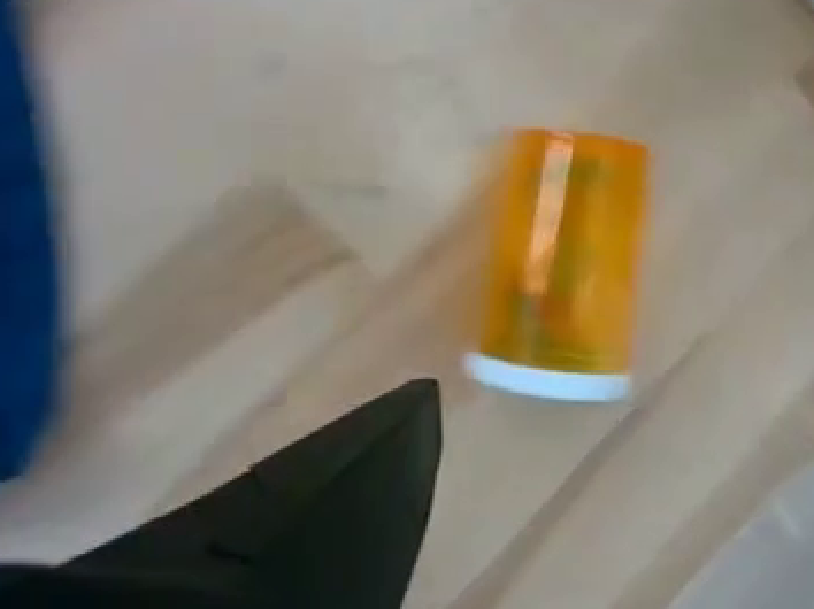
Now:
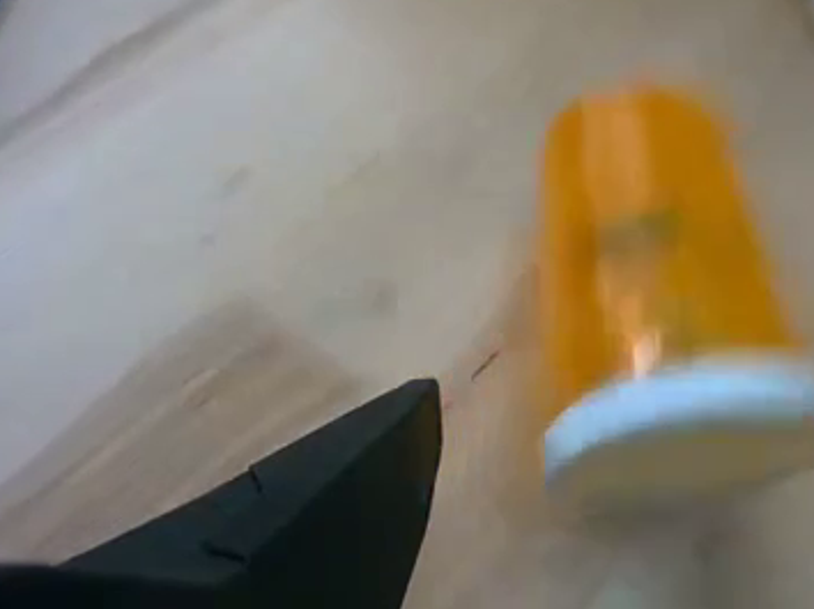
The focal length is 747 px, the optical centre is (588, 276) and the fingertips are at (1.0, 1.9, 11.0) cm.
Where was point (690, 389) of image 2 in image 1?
[554, 384]
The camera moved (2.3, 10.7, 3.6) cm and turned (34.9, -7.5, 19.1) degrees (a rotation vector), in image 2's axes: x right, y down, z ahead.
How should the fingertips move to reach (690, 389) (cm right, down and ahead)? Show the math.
Match in image 1: (554, 384)
Lens distortion: small
With the camera's turn undone = (554, 384) rotated by (-34.9, 7.5, -19.1) degrees = (806, 956)
Disparity in y = 956 - 389 = 567 px
Pixels from centre = 956 - 276 = 680 px
Depth = (focal length * move down - pixels from centre * move ahead) / disparity = (747 * 10.7 - 680 * 3.6) / 567 = (7992.9 - 2448) / 567 = 5544.9 / 567 = 9.8 cm
Right of the camera = (x - centre x) * depth / focal length = (690 - 588) * 9.8 / 747 = 1.3 cm
Down from the camera = (y - centre y) * depth / focal length = (389 - 276) * 9.8 / 747 = 1.5 cm
Offset = (right, down, depth) - fingertips = (1.3, 1.5, 9.8) - (1.0, 1.9, 11.0) = (0.3, -0.4, -1.2) cm
If I closed now, would that point be between the fingertips? yes
